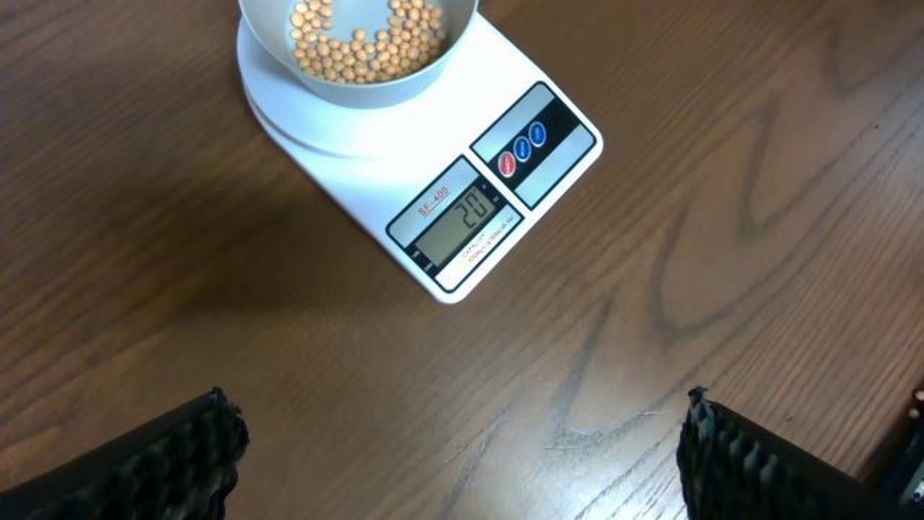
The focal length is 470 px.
Prompt: How far left or right should I steer the arm to line up with the smooth pale bowl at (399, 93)?
A) 3.3 cm right
B) 3.3 cm left
Response: B)

Prompt: how far r the fingers from the scale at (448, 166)
A) 12.0 cm
B) 20.9 cm
C) 36.5 cm
D) 63.8 cm
Response: B)

Prompt: i need the depth for the smooth pale bowl
A) 23.9 cm
B) 15.3 cm
Response: A)

Prompt: camera image wise should i go up or down to be aiming at the smooth pale bowl
A) up
B) down
Response: A)

